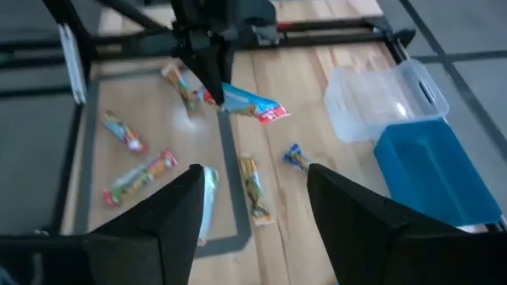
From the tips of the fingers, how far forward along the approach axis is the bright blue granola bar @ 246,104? approximately 18 cm
